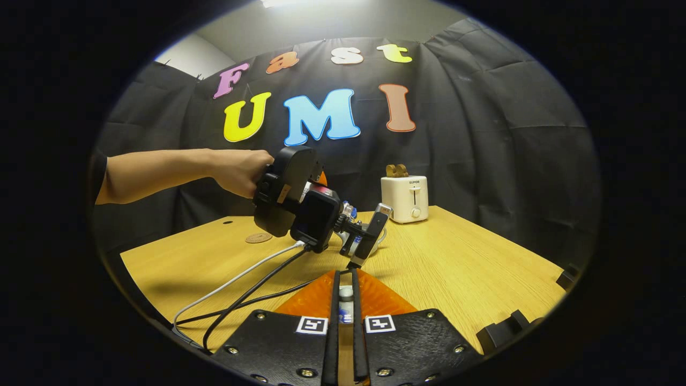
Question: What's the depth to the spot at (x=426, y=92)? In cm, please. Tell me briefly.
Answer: The spot at (x=426, y=92) sits 67.1 cm from the camera.

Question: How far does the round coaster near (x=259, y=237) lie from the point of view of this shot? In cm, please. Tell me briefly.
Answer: From where the picture was taken, the round coaster near (x=259, y=237) is about 49.4 cm away.

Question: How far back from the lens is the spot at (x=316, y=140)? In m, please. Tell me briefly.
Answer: The spot at (x=316, y=140) has a depth from the camera of 0.721 m.

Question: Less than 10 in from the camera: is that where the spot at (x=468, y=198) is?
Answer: no

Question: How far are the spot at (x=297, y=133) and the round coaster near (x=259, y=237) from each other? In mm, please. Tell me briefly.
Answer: The 3D distance between the spot at (x=297, y=133) and the round coaster near (x=259, y=237) comes to 534 mm.

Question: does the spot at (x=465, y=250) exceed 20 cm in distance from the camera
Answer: yes

